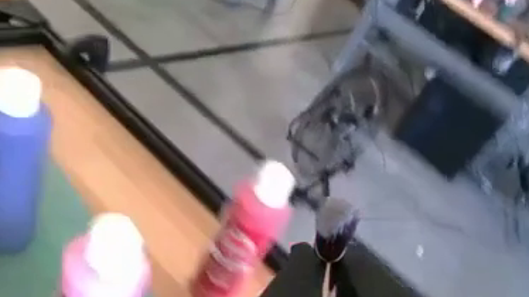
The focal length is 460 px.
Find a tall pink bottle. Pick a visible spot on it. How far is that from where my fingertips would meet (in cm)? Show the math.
Where the fingertips would meet: at (330, 265), depth: about 10.9 cm
Tall pink bottle: at (105, 259), depth: about 25.7 cm
Forward = object depth - fingertip depth = 25.7 - 10.9 = 14.8 cm
Right of the fingertips: about -11.2 cm
Down from the fingertips: about 2.2 cm
Total distance = sqrt(forward^2 + right^2 + down^2) = sqrt(14.8^2 + (-11.2)^2 + 2.2^2) = 18.7 cm
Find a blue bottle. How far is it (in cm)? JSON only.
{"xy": [13, 113], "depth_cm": 31.6}
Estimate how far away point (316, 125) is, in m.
2.078
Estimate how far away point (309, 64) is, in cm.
313.4
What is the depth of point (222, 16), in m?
3.071
